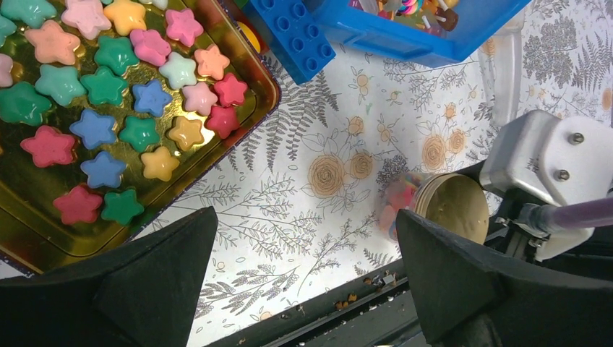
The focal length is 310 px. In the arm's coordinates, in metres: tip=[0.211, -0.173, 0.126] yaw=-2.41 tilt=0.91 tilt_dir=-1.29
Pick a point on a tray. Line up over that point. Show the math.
Tray: pixel (45, 243)
Going straight down, the gripper lands at: (234, 189)
Gap right in the image ≈ -0.120 m
Gap up in the image ≈ -0.026 m
Image right, in the arm's axes = (cos(yaw), sin(yaw)) = (cos(-2.41), sin(-2.41)) = (-0.744, -0.668)
Image up, in the arm's axes = (-sin(yaw), cos(yaw)) = (0.668, -0.744)
Move = gap right × image right + gap up × image up = -0.120 × (-0.744, -0.668) + (-0.026) × (0.668, -0.744) = (0.072, 0.100) m
New position = tip + move = (0.211, -0.173) + (0.072, 0.100) = (0.283, -0.073) m
Distance to move = √(0.072² + 0.100²) = 0.123 m
Lined up before moving (within 0.02 m)? 0.123 ≥ 0.02, so no
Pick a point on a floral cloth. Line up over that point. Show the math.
Floral cloth: pixel (386, 117)
Going straight down, the gripper lands at: (234, 189)
Gap right in the image ≈ 0.158 m
Gap up in the image ≈ 0.065 m
Image right, in the arm's axes = (cos(yaw), sin(yaw)) = (cos(-2.41), sin(-2.41)) = (-0.744, -0.668)
Image up, in the arm's axes = (-sin(yaw), cos(yaw)) = (0.668, -0.744)
Move = gap right × image right + gap up × image up = 0.158 × (-0.744, -0.668) + 0.065 × (0.668, -0.744) = (-0.074, -0.154) m
New position = tip + move = (0.211, -0.173) + (-0.074, -0.154) = (0.137, -0.327) m
Distance to move = √((-0.074)² + (-0.154)²) = 0.171 m
Lined up before moving (within 0.02 m)? 0.171 ≥ 0.02, so no
